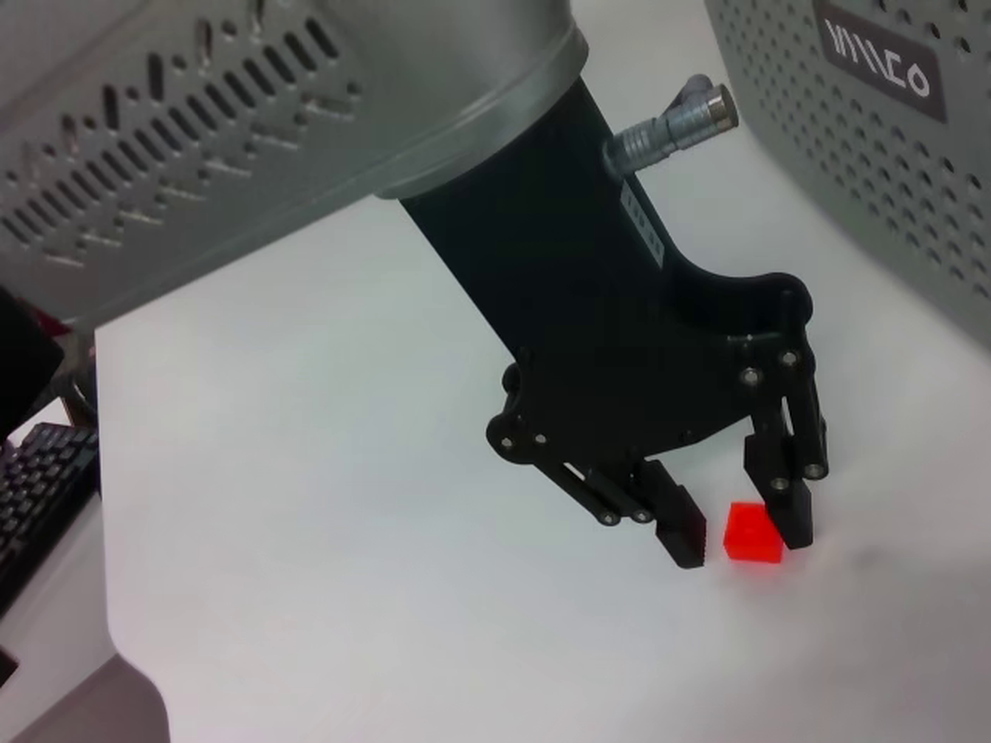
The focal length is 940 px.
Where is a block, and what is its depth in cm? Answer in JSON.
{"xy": [753, 536], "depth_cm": 28.5}
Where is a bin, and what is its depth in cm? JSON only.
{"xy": [866, 124], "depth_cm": 27.8}
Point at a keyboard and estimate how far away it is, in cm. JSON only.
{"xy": [39, 482], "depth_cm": 80.0}
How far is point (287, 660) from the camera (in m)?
0.341
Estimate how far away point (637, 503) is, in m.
0.245
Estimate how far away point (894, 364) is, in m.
0.311
